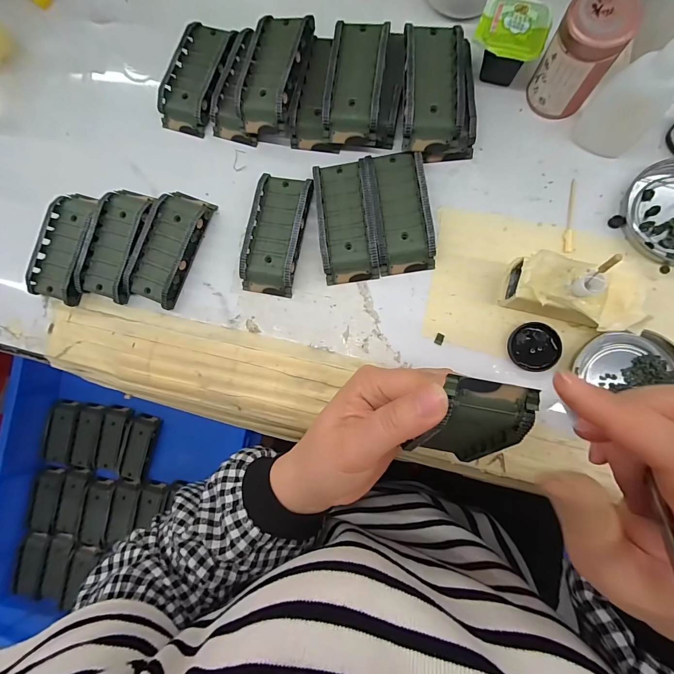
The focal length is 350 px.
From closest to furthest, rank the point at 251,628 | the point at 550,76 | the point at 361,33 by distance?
the point at 251,628 → the point at 550,76 → the point at 361,33

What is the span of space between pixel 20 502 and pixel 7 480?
48 millimetres

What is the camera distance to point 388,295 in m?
0.284

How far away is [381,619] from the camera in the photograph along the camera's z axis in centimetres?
17.6

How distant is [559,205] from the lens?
0.900 ft

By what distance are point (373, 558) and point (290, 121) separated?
0.326 m

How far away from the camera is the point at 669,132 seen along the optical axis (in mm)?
269

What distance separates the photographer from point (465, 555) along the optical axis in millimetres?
266

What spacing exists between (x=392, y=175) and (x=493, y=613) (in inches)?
11.79

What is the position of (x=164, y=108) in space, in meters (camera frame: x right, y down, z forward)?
(-0.154, -0.203, 0.313)

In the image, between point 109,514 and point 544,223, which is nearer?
point 544,223

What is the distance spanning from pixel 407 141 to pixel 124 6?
326 mm

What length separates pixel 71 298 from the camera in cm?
30.5

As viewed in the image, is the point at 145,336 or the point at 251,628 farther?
the point at 145,336

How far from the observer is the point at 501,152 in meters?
0.285

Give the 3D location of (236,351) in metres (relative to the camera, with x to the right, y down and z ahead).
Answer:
(-0.082, 0.012, 0.288)

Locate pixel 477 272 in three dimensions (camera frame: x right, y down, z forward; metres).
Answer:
(0.111, -0.051, 0.277)

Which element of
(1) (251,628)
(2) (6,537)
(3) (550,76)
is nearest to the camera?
(1) (251,628)

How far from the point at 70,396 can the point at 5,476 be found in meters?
0.133

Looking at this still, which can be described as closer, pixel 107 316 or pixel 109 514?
pixel 107 316

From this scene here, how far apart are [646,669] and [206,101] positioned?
0.466 meters

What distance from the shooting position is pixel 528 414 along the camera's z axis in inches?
6.40

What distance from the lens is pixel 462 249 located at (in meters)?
0.279
